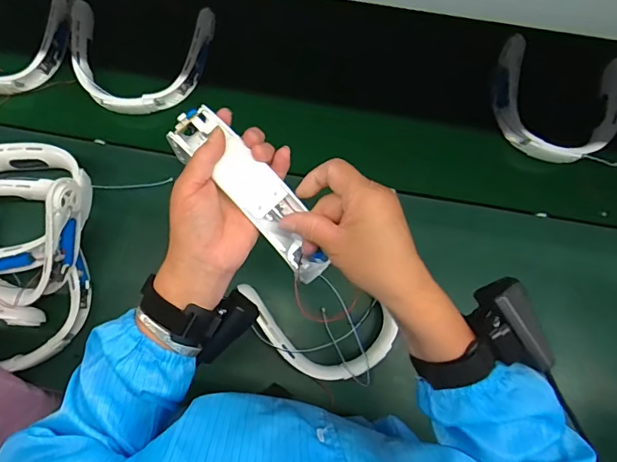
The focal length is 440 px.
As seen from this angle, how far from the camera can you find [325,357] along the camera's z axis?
666 mm

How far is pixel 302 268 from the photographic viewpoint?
18.74 inches

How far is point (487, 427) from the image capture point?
346mm

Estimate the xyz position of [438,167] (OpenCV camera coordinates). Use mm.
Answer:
(235, -116, 828)

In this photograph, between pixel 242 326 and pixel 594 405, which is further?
pixel 594 405

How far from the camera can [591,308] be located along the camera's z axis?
91.5 centimetres

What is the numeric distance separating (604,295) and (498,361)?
0.68m

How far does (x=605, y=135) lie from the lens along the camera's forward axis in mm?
793

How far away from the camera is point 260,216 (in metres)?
0.37

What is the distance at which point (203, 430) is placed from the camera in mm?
316

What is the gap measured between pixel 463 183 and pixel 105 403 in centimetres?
66.6

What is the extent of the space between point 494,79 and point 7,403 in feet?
3.04

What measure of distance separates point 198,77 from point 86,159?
245 millimetres

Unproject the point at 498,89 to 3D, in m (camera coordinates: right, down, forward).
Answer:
(0.334, -0.250, 0.816)

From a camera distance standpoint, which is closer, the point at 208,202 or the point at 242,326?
the point at 208,202

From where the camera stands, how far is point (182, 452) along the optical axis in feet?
0.94

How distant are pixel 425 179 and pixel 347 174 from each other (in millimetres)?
537

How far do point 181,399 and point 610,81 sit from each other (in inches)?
33.53

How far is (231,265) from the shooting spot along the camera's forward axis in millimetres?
373

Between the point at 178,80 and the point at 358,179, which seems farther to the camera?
the point at 178,80

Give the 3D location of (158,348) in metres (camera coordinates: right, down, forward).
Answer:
(-0.126, 0.099, 0.364)

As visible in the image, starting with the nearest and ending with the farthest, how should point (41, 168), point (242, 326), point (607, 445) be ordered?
point (242, 326), point (41, 168), point (607, 445)

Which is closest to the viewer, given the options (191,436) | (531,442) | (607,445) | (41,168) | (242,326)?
(191,436)
